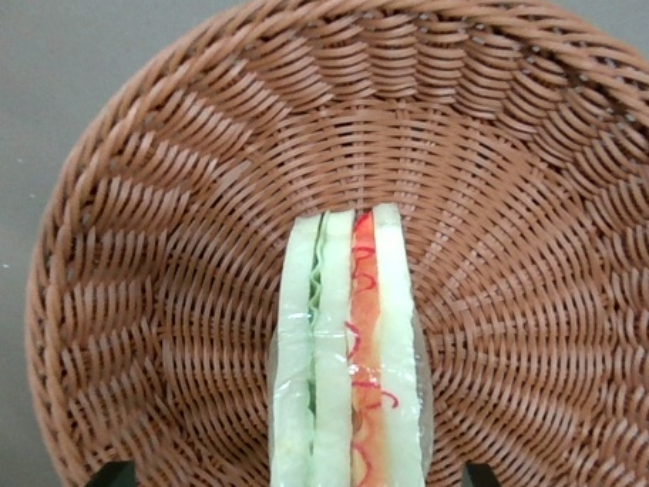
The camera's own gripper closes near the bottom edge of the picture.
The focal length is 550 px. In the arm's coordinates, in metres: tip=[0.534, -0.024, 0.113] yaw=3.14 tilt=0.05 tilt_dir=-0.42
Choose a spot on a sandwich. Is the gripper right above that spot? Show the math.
Sandwich: at (347, 417)
Spot straight below the gripper: (307, 452)
Gap right in the picture ≈ 0.013 m
Gap up in the picture ≈ 0.008 m
Picture right, in the arm's axes = (cos(yaw), sin(yaw)) = (cos(3.14), sin(3.14)) = (-1.000, 0.002)
Picture up, in the arm's axes = (-sin(yaw), cos(yaw)) = (-0.002, -1.000)
Move = gap right · picture right + gap up · picture up = 0.013 · (-1.000, 0.002) + 0.008 · (-0.002, -1.000) = (-0.013, -0.008) m
Target = tip + move = (0.534, -0.024) + (-0.013, -0.008) = (0.521, -0.032) m
Distance to move = √((-0.013)² + (-0.008)²) = 0.015 m
Lined up (within 0.02 m)? 0.015 < 0.02, so yes
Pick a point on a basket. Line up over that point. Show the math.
Basket: at (155, 288)
Spot straight below the gripper: (307, 452)
Gap right in the picture ≈ -0.082 m
Gap up in the picture ≈ 0.041 m
Picture right, in the arm's axes = (cos(yaw), sin(yaw)) = (cos(3.14), sin(3.14)) = (-1.000, 0.002)
Picture up, in the arm's axes = (-sin(yaw), cos(yaw)) = (-0.002, -1.000)
Move = gap right · picture right + gap up · picture up = -0.082 · (-1.000, 0.002) + 0.041 · (-0.002, -1.000) = (0.082, -0.041) m
Target = tip + move = (0.534, -0.024) + (0.082, -0.041) = (0.616, -0.065) m
Distance to move = √(0.082² + (-0.041)²) = 0.092 m
Lined up to begin with (within 0.02 m)? 0.092 ≥ 0.02, so no
